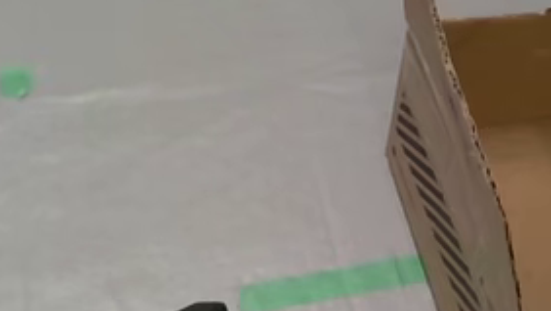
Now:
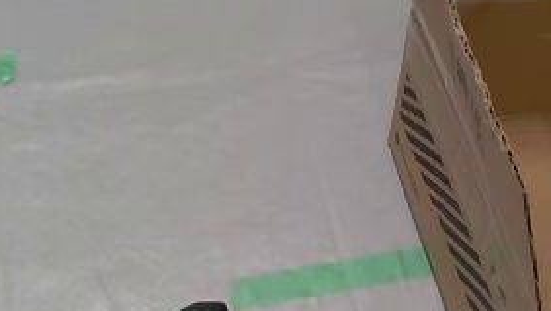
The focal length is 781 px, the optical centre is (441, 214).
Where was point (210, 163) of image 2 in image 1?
[215, 174]
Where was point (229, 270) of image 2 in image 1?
[235, 277]
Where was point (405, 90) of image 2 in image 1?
[401, 107]
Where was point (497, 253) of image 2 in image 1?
[485, 267]
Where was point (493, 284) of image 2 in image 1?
[481, 295]
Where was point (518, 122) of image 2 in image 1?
[511, 133]
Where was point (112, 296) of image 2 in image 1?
[123, 302]
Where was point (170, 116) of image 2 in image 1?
[178, 128]
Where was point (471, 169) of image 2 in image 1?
[461, 188]
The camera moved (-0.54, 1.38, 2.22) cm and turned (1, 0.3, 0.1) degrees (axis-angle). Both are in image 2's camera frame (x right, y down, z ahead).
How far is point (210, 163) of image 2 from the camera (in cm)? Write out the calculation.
Same point in image 1: (215, 174)
Lens distortion: small
Without the rotation = (215, 174) rotated by (-1, -0.3, -0.1) degrees = (211, 188)
Disparity in y = 188 - 163 = 25 px
Pixels from centre = 188 - 214 = -26 px
Depth = (focal length * move down - pixels from centre * move ahead) / disparity = (781 * 1.38 - (-26) * 2.22) / 25 = (1077.78 - (-57.72)) / 25 = 1135.5 / 25 = 45.4 cm
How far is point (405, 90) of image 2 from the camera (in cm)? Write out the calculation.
Same point in image 1: (401, 107)
Lens distortion: small
Without the rotation = (401, 107) rotated by (-1, -0.3, -0.1) degrees = (397, 121)
Disparity in y = 121 - 90 = 31 px
Pixels from centre = 121 - 214 = -93 px
Depth = (focal length * move down - pixels from centre * move ahead) / disparity = (781 * 1.38 - (-93) * 2.22) / 31 = (1077.78 - (-206.46)) / 31 = 1284.24 / 31 = 41.4 cm
